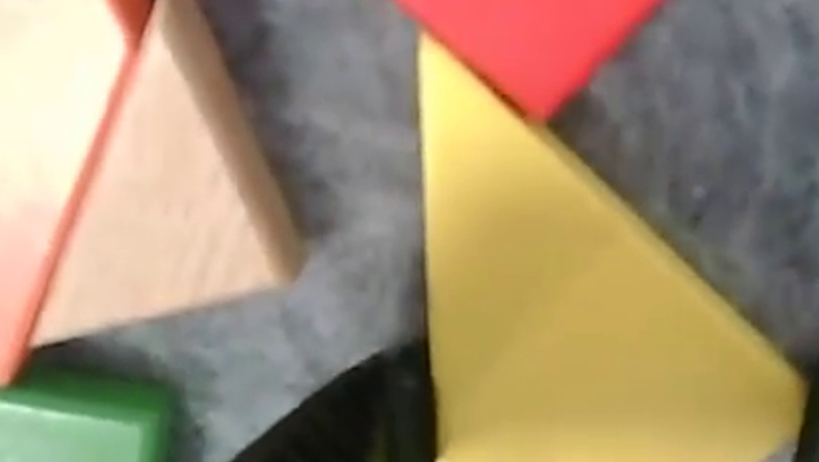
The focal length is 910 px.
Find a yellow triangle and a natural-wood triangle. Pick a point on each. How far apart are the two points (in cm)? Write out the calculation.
Yellow triangle: pixel (567, 336), depth: about 10.8 cm
Natural-wood triangle: pixel (163, 193), depth: about 9.9 cm
Gap in the image plane: about 4.7 cm
Depth gap = 10.8 - 9.9 = 0.9 cm
Total distance = sqrt(gap in the image plane^2 + depth gap^2) = sqrt(4.7^2 + 0.9^2) = 4.8 cm
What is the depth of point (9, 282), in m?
0.103
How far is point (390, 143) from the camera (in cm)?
10.5
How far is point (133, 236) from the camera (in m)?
0.101
